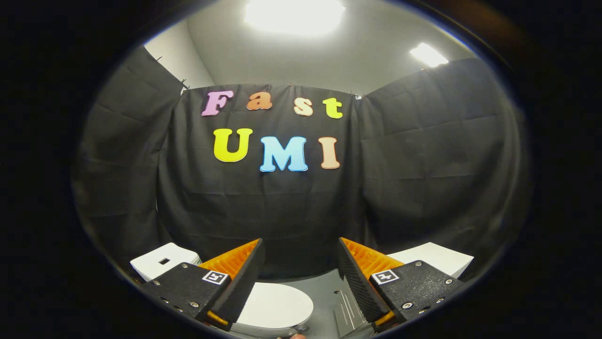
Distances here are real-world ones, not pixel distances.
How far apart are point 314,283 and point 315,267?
0.19 meters

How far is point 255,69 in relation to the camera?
231.6 cm

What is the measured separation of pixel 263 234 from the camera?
1055 millimetres

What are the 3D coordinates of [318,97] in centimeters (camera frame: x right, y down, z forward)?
(13.2, -93.6, 141.1)

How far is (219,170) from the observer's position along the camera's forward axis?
106.3cm

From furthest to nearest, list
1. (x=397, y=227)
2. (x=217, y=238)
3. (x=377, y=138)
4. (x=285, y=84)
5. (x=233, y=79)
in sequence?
(x=233, y=79) → (x=285, y=84) → (x=377, y=138) → (x=217, y=238) → (x=397, y=227)

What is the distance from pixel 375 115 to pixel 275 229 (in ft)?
4.55

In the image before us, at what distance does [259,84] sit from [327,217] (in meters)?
1.66

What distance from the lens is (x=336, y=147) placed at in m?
1.31

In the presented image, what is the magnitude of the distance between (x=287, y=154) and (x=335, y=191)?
1.718 feet

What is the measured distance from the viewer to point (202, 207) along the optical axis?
974 millimetres

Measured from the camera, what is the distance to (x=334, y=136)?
132.7cm

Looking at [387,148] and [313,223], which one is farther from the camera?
[313,223]

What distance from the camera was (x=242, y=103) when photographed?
4.074 ft

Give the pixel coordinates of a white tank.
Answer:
(162, 260)

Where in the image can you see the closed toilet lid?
(275, 306)

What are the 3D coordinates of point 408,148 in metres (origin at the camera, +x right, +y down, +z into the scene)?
(0.696, -0.214, 0.861)

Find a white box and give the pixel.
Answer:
(437, 256)

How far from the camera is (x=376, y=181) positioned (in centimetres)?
106.5

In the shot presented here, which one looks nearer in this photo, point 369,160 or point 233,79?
point 369,160
